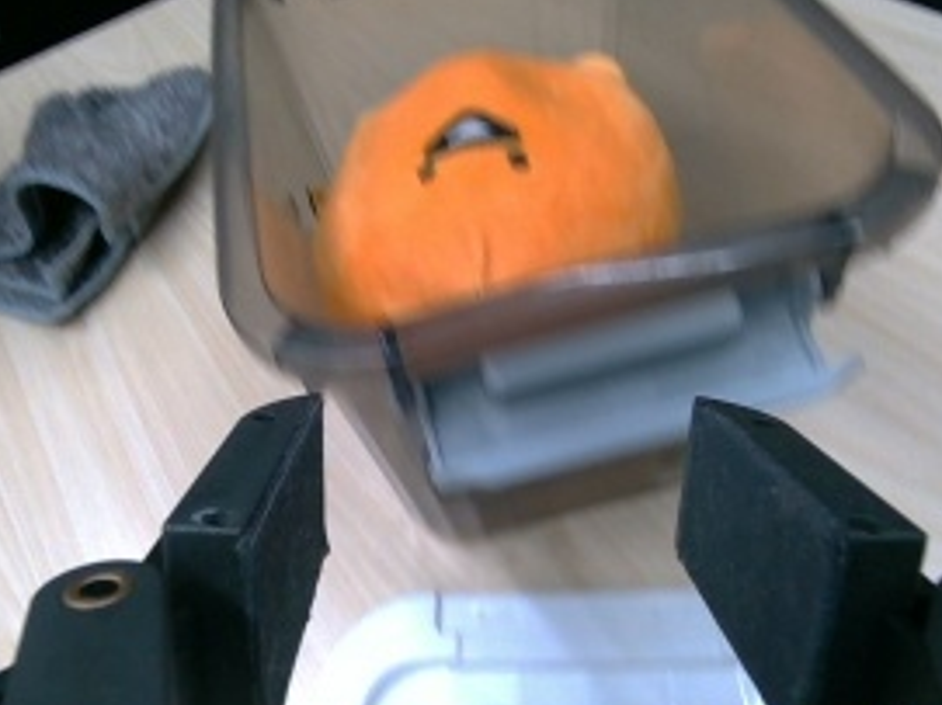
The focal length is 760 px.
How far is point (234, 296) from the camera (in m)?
0.169
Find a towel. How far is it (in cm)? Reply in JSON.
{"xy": [33, 251], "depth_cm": 39.1}
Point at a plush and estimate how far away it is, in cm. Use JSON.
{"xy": [505, 182], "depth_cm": 20.7}
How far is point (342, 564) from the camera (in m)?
0.268
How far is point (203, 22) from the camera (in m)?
0.540
